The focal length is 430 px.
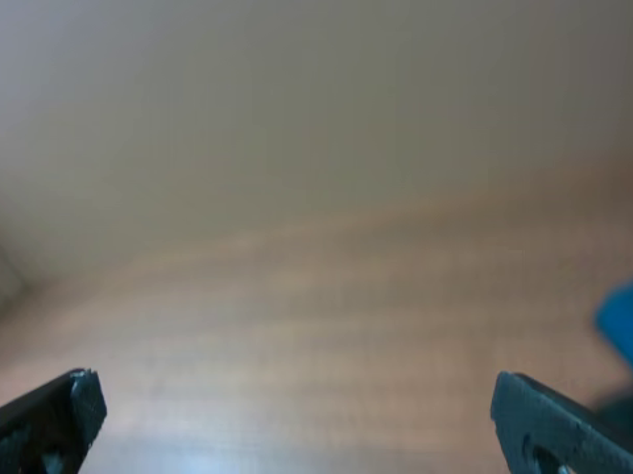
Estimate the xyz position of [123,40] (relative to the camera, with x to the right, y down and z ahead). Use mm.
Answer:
(-270, -276, 582)

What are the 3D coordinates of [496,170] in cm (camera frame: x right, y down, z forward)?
(23.4, -8.7, 56.6)

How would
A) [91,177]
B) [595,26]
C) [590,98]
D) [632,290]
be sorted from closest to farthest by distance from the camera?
[632,290] → [595,26] → [590,98] → [91,177]

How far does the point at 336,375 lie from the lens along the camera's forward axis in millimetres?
380

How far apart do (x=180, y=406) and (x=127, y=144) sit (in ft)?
1.466

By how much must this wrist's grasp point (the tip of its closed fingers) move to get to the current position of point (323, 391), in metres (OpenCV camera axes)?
(0.010, 0.099, 0.275)

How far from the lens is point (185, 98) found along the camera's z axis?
610 millimetres

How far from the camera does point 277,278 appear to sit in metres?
0.562

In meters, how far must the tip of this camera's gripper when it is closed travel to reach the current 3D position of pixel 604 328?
0.308

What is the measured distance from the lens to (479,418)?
0.298 metres

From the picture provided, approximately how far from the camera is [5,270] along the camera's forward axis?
94.4 centimetres

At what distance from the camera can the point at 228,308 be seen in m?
0.545

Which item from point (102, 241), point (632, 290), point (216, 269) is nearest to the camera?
point (632, 290)

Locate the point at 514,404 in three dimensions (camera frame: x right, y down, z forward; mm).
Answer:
(41, 35, 90)

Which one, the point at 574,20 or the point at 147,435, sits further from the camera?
the point at 574,20

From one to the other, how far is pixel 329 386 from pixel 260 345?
0.111 m

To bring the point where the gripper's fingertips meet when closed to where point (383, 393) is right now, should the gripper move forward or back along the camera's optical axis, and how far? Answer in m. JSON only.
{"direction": "forward", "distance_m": 0.251}

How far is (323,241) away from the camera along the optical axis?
59.8 cm

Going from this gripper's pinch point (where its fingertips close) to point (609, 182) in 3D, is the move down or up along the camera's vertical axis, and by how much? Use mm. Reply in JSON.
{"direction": "up", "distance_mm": 93}

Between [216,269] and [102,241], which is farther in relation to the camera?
[102,241]

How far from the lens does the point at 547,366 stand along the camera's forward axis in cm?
31.2

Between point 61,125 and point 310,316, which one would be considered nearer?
point 310,316

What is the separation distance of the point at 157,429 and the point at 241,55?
0.456 metres

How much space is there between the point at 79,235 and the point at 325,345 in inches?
25.53

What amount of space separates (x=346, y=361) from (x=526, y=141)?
0.360 m

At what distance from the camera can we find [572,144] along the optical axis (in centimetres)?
52.6

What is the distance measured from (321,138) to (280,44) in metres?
0.134
